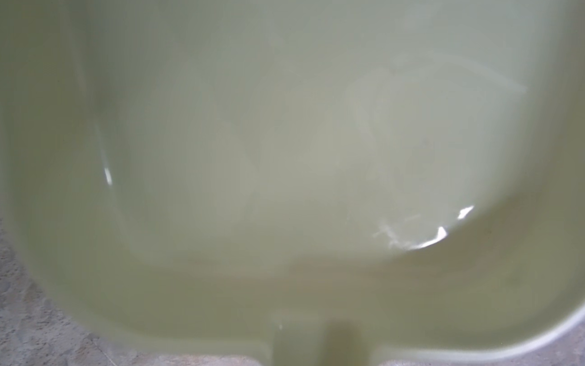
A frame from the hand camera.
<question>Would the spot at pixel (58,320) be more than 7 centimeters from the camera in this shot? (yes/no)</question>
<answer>Yes.</answer>
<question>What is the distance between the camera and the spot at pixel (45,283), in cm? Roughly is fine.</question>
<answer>15 centimeters.</answer>
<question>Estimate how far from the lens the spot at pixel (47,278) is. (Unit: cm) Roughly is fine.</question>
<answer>15 centimeters.</answer>
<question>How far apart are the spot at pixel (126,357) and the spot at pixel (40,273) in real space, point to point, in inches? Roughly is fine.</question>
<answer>2 inches.</answer>
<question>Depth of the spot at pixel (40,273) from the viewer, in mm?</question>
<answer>148 millimeters.</answer>
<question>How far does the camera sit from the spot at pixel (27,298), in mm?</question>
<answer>154 millimeters.</answer>
